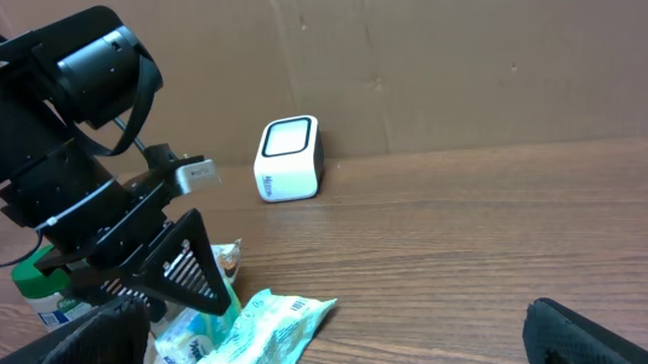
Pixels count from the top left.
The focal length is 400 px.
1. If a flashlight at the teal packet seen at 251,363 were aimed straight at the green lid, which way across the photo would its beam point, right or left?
left
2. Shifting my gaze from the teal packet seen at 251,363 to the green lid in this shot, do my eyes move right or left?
left
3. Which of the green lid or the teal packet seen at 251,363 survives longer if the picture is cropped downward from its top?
the teal packet
